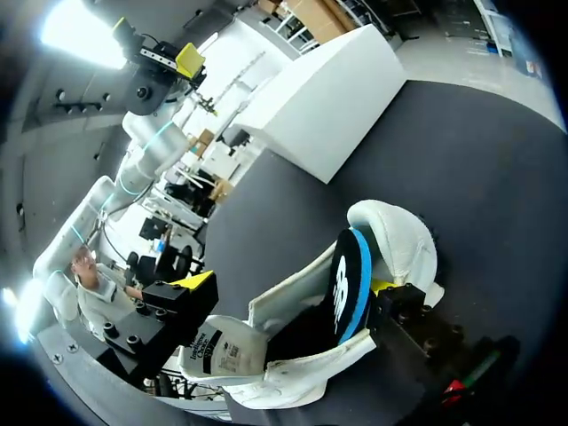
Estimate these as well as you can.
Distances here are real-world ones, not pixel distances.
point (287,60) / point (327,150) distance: 505.2 centimeters
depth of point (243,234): 43.5 centimeters
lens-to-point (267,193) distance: 44.6 centimeters
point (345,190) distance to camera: 27.0 centimeters
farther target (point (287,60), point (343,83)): point (287,60)
